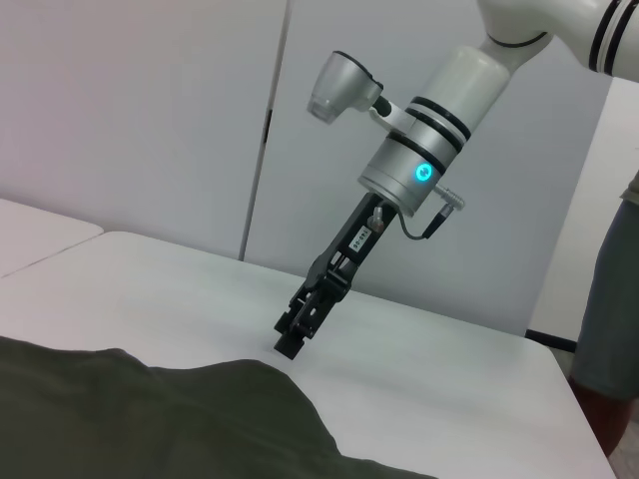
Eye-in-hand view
If I'm looking through this camera, how far away is the surface at [456, 185] (centimeters)? Round it. Write numbers in words.
Answer:
Seventy-four centimetres.
If I'm looking through this camera, how far away is the surface at [256, 190] (centimeters)? Round it. Write numbers in words.
Answer:
Seventy-eight centimetres.
If I'm looking through this camera, how far away is the surface at [143, 319] (centimeters)? Round it. Write numbers in words.
Answer:
Fifty-eight centimetres.
If I'm looking through this camera, how far away is the surface at [570, 69] (centimeters)? Round it. Write numbers in words.
Answer:
Sixty-nine centimetres.
If I'm looking through this camera, how far away is the surface at [101, 300] (centimeters)? Round it. Write numbers in words.
Answer:
Sixty centimetres.
If I'm looking through this camera, how far away is the surface at [217, 161] (centimeters)? Round it. Write numbers in words.
Answer:
Seventy-eight centimetres.
